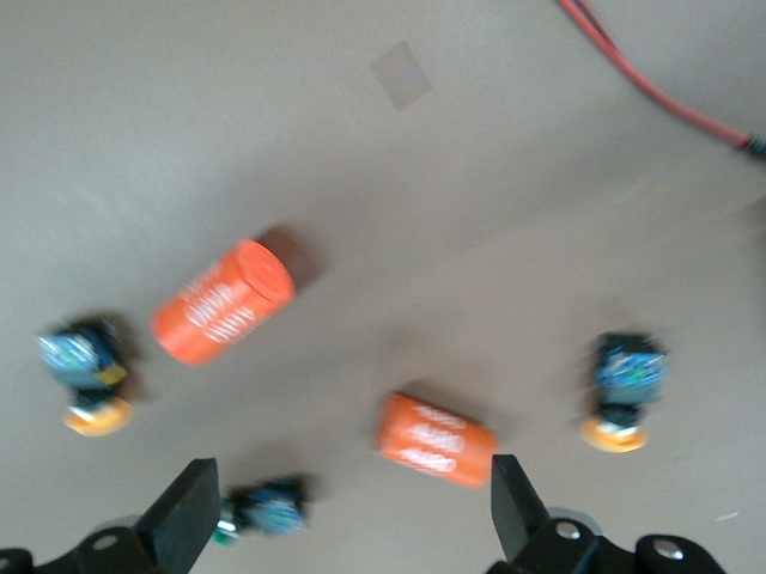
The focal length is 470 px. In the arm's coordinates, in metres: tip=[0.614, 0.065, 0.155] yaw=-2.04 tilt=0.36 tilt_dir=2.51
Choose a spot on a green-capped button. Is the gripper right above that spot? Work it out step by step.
Green-capped button: at (269, 507)
Where the gripper would land: (385, 279)
Error right in the picture ≈ -0.095 m
Error up in the picture ≈ -0.188 m
Picture right, in the arm's axes = (cos(yaw), sin(yaw)) = (cos(-2.04), sin(-2.04)) = (-0.452, -0.892)
Picture up, in the arm's axes = (-sin(yaw), cos(yaw)) = (0.892, -0.452)
Move = error right * picture right + error up * picture up = -0.095 * (-0.452, -0.892) + (-0.188) * (0.892, -0.452) = (-0.125, 0.170) m
Target = tip + move = (0.614, 0.065) + (-0.125, 0.170) = (0.489, 0.235) m
Distance to move = sqrt((-0.125)^2 + 0.170^2) = 0.211 m
Lined up (within 0.02 m)? 0.211 >= 0.02, so no
